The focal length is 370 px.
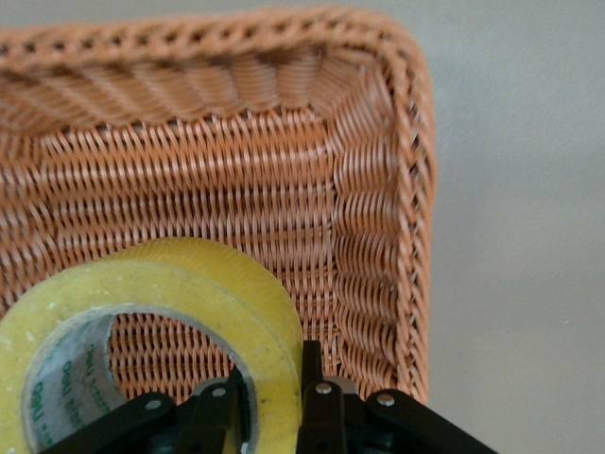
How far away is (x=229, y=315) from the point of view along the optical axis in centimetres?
11.2

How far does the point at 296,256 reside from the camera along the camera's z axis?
0.227 metres

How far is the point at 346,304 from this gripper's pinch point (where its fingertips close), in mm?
70

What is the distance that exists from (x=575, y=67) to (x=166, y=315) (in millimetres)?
248

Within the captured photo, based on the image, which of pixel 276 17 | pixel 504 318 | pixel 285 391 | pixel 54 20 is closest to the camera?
pixel 285 391

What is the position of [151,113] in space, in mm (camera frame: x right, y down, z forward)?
(-84, -63, 200)

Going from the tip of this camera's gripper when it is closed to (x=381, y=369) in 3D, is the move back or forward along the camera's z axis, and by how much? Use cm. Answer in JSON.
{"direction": "forward", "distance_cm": 3.3}

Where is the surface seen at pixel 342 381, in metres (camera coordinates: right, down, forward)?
(0.017, 0.069, 0.164)

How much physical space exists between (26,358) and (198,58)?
0.128 meters

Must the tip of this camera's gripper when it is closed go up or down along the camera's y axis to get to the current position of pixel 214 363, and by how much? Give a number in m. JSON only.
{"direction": "down", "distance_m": 0.030}

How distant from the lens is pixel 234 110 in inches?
8.00

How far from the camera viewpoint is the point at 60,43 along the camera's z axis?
149mm

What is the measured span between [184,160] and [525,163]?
202 millimetres

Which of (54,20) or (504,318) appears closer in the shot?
(54,20)

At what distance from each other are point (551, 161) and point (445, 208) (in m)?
0.068

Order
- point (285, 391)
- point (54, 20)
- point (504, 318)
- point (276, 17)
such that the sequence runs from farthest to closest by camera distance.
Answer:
point (504, 318), point (54, 20), point (276, 17), point (285, 391)

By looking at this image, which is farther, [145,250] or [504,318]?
[504,318]

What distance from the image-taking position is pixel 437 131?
21.4cm

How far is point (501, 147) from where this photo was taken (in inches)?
8.48

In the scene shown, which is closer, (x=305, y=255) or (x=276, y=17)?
(x=276, y=17)

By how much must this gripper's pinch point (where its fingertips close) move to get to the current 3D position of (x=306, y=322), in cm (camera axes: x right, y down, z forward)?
(1.2, 0.0, 7.1)

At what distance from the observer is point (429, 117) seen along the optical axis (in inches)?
5.99

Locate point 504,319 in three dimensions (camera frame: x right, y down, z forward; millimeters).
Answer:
(130, 59, 237)

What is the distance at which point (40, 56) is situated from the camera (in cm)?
15.0

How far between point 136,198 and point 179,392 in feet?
0.430

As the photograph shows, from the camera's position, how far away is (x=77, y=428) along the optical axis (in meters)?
0.138

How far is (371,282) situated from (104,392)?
13.5 centimetres
